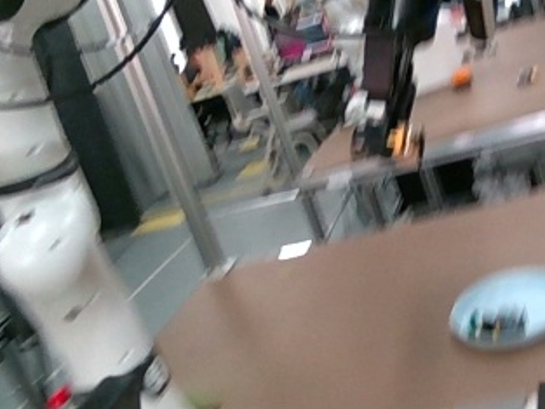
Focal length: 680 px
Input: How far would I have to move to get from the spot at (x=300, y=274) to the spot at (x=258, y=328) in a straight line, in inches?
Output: 8.1 inches.
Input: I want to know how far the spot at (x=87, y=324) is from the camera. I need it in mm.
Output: 905 millimetres.
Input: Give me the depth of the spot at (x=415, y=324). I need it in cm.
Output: 107.2 centimetres.
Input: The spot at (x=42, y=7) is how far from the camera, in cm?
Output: 74.6 centimetres.
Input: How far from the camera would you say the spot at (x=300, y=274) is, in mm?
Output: 1448 millimetres.
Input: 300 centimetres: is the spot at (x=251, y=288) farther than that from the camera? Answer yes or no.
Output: No.
